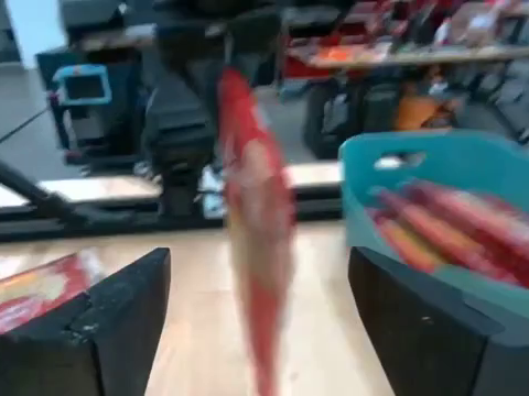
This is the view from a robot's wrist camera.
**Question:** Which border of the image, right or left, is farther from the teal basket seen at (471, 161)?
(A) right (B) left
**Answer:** (B) left

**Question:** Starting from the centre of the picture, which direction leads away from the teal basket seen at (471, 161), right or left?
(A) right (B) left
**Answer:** (B) left

